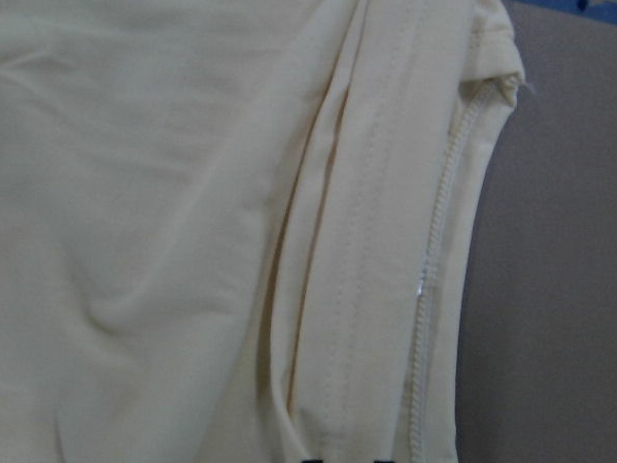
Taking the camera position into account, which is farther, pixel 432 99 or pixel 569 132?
pixel 569 132

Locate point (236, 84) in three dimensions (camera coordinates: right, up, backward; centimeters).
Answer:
(-2.7, 5.6, -18.1)

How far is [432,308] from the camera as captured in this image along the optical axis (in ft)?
0.580

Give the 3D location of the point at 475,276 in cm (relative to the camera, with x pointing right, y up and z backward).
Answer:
(6.4, -1.7, -18.4)

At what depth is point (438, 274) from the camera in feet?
0.587

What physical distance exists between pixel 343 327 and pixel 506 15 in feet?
0.456

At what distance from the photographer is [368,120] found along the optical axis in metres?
0.172

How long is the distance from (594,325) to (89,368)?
0.188 m

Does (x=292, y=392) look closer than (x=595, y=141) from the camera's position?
Yes

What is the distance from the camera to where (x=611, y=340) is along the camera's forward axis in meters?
0.184

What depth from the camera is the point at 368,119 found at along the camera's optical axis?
0.172 metres

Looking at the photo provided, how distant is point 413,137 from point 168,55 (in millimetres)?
97

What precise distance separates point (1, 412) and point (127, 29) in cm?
14.2

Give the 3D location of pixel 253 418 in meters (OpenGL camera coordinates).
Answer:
(-0.019, -0.065, -0.166)

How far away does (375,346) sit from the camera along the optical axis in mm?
164

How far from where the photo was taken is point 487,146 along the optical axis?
188mm

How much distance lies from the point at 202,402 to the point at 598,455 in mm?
148

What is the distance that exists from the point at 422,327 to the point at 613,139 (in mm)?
112

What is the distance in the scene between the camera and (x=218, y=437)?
0.538 ft

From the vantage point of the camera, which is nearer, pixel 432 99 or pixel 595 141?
pixel 432 99

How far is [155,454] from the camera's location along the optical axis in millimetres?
160
